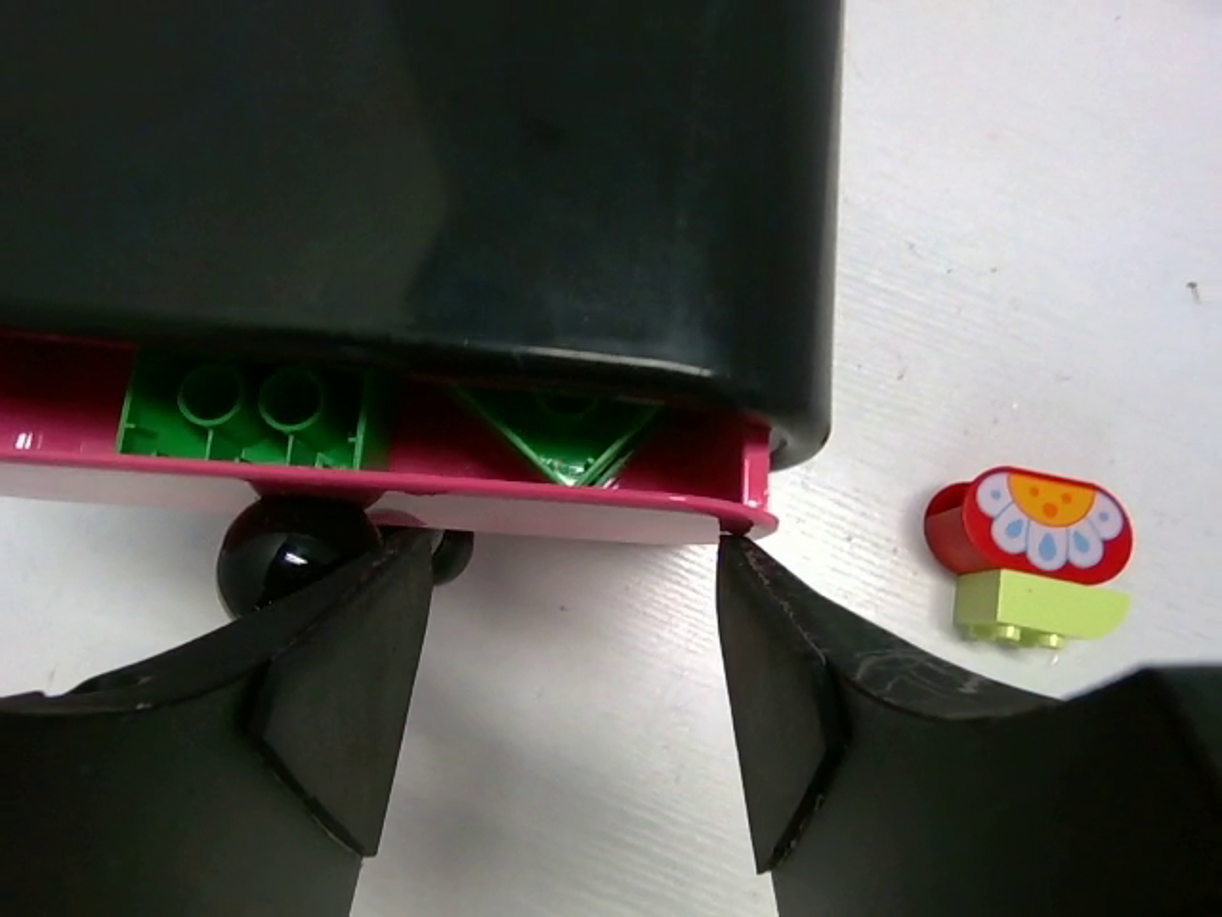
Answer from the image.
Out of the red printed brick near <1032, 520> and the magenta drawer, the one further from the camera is the red printed brick.
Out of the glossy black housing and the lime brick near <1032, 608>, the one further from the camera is the lime brick.
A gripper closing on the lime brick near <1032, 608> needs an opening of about 2.7 cm.
